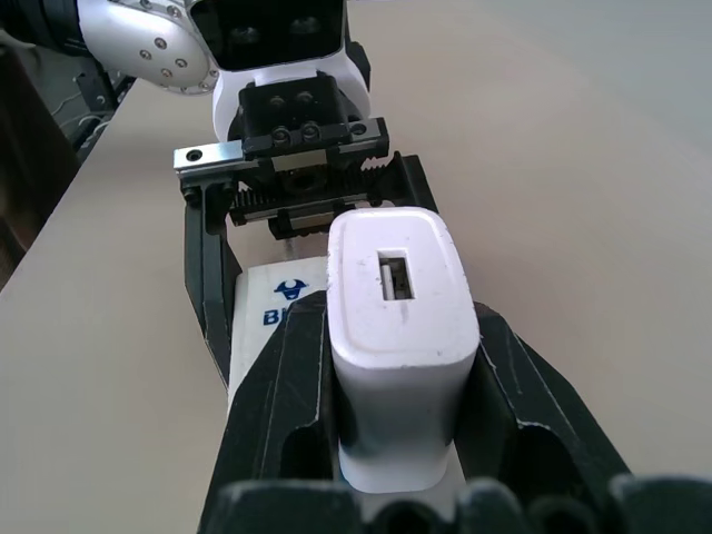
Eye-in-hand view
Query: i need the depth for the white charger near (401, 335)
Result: 68 millimetres
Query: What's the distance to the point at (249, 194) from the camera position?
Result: 166 millimetres
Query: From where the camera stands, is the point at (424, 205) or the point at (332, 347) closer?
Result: the point at (332, 347)
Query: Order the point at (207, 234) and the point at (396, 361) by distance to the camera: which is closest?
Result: the point at (396, 361)
